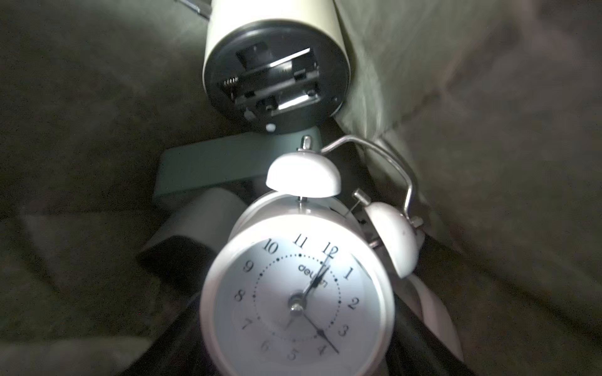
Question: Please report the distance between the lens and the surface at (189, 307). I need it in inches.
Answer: 3.2 inches.

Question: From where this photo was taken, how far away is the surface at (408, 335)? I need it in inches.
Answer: 2.8 inches.

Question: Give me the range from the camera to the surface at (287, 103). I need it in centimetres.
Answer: 14.4 centimetres.

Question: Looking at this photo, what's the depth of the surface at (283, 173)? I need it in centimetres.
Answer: 8.9 centimetres.

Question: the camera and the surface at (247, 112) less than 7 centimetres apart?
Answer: No.

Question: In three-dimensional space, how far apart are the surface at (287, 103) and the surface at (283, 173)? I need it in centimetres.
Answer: 7.2 centimetres.

